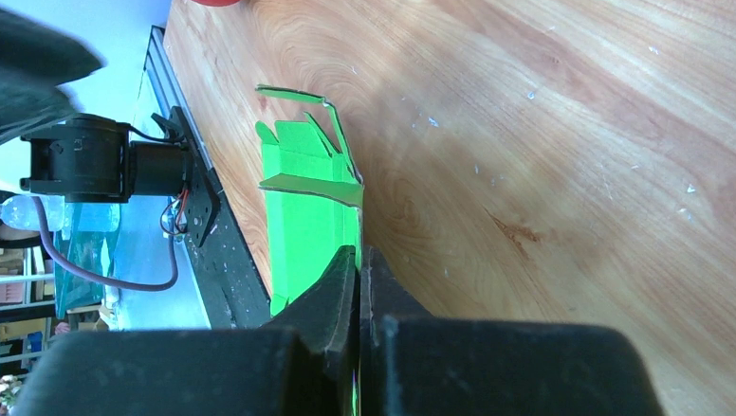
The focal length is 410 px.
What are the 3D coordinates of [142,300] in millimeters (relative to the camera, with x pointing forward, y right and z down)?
(665, -376, 155)

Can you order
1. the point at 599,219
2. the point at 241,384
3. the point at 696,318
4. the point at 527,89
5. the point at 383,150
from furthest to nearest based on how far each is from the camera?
the point at 383,150, the point at 527,89, the point at 599,219, the point at 696,318, the point at 241,384

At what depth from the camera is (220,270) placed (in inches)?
16.45

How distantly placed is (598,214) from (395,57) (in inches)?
5.52

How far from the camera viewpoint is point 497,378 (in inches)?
1.24

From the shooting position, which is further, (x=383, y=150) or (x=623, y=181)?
(x=383, y=150)

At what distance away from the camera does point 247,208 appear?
1.255 feet

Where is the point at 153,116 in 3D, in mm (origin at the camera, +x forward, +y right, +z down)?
(507, -273, -117)

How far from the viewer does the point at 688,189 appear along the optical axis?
136mm

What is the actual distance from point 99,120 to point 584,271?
0.44 m

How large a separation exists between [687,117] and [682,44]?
25 millimetres

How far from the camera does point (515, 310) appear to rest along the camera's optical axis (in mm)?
181

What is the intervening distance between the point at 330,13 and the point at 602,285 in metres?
0.24

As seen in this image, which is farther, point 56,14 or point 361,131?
point 56,14

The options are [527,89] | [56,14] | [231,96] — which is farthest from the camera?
[56,14]

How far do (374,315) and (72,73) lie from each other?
15.4 cm

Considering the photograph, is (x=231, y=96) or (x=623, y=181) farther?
(x=231, y=96)

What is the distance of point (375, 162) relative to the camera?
0.25m

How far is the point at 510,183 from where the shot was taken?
18.2 centimetres

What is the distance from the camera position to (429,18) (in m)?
0.22

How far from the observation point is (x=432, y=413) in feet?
0.10

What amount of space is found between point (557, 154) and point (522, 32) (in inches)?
2.25

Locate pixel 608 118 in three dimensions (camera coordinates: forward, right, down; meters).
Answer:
(0.153, 0.090, -0.033)
